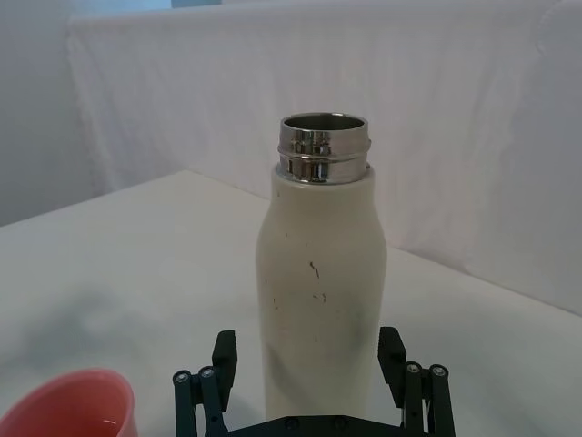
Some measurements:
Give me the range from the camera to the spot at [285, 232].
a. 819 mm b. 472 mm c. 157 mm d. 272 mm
c
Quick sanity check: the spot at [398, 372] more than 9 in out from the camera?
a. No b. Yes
a
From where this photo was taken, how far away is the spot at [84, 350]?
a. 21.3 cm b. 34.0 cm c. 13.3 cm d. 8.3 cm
b
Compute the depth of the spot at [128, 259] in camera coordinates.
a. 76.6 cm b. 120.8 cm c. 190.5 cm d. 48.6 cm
d
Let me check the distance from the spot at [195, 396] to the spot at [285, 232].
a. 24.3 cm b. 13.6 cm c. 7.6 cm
c
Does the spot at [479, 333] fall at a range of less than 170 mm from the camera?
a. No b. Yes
a
